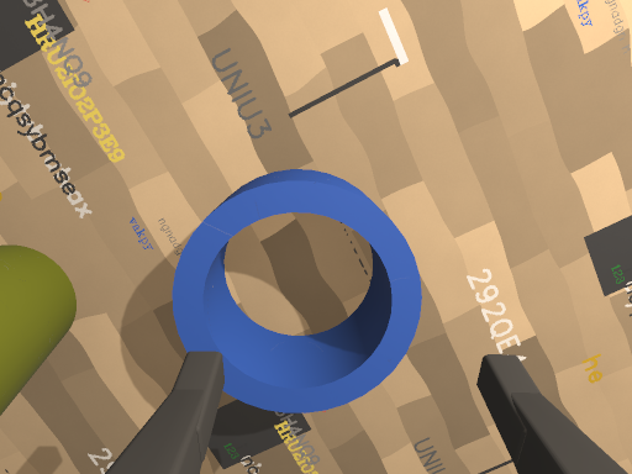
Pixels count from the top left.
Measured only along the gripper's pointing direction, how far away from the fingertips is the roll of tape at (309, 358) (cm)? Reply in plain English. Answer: Something like 8.2 cm.
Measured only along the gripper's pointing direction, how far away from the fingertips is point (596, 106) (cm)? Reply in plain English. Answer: Something like 13.1 cm.
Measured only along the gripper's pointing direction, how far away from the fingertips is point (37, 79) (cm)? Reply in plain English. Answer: Something like 12.6 cm.
